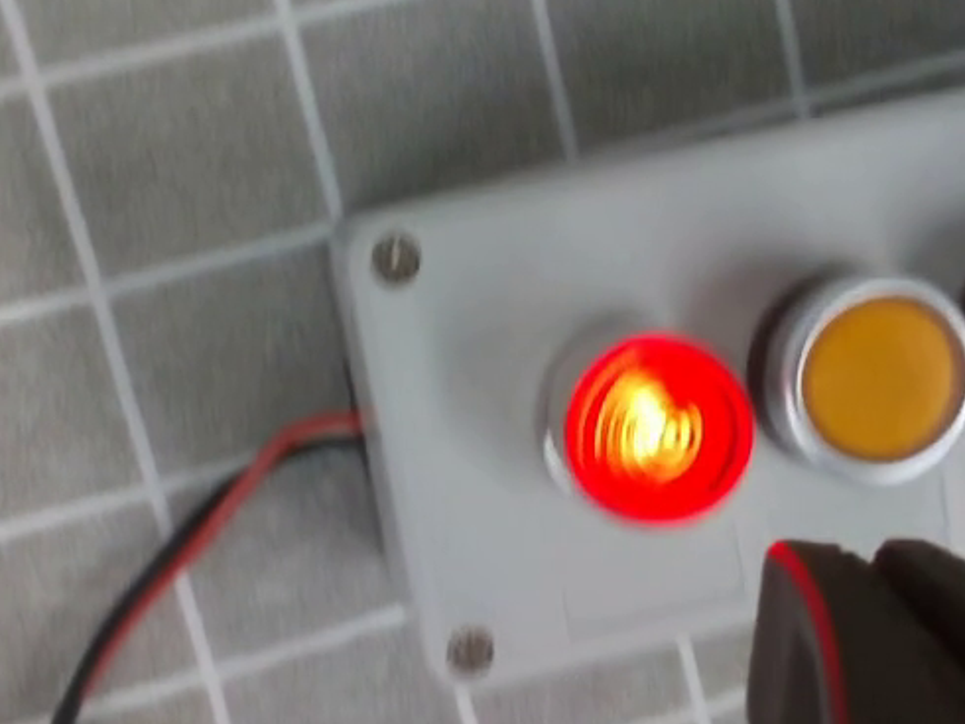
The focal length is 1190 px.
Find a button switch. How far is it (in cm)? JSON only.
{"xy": [656, 427], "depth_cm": 15.7}
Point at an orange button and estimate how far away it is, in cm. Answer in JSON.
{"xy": [881, 378], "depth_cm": 16.5}
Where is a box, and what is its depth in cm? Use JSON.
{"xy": [574, 547], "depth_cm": 17.5}
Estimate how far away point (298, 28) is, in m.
0.227
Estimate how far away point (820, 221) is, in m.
0.173
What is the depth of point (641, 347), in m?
0.156
